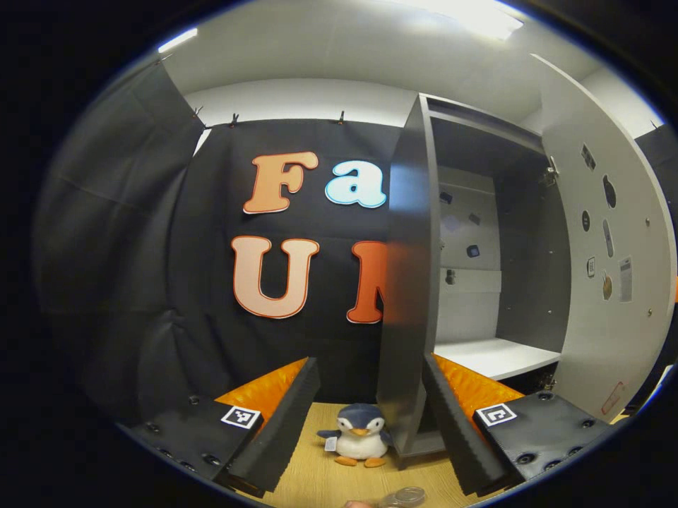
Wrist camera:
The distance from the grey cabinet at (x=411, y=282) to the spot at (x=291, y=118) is 101.3 cm.
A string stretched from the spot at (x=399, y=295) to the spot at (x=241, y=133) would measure 100.7 cm.
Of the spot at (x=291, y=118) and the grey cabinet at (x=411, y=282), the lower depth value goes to the grey cabinet at (x=411, y=282).
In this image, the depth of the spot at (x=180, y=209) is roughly 74.5 cm.
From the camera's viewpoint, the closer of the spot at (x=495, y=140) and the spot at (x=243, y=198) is the spot at (x=495, y=140).
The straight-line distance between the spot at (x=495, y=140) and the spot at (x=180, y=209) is 108.8 cm.
